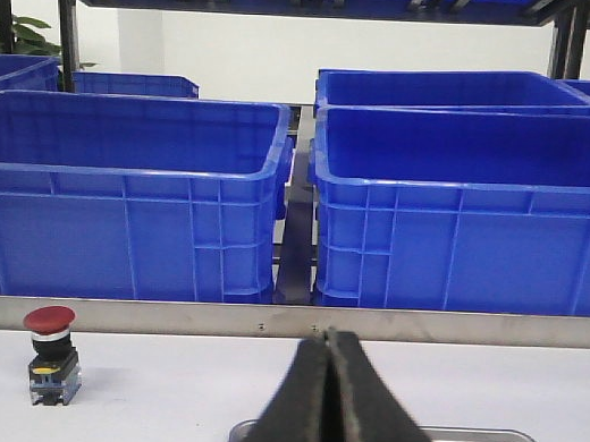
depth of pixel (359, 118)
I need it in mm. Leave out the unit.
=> 808
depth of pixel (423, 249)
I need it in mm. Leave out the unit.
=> 561
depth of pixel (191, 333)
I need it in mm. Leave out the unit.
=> 601
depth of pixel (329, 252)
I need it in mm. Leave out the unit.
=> 573
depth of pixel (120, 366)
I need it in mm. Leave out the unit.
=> 537
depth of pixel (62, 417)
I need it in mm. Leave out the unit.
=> 462
